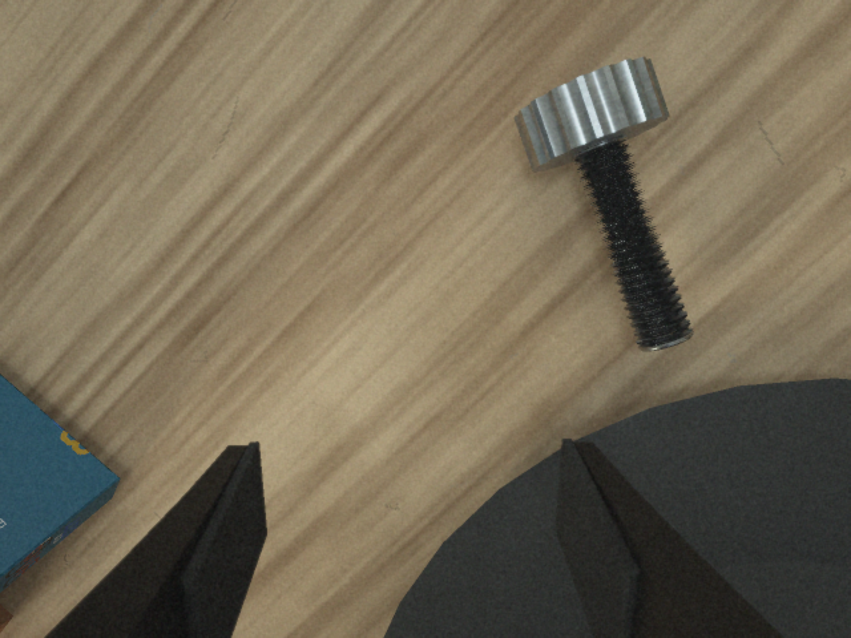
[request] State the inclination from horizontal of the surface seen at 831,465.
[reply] 12°
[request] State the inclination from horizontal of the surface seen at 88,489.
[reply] 61°
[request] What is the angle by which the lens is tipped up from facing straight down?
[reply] 10°
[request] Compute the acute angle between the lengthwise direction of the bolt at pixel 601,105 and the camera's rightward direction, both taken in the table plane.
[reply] 70°
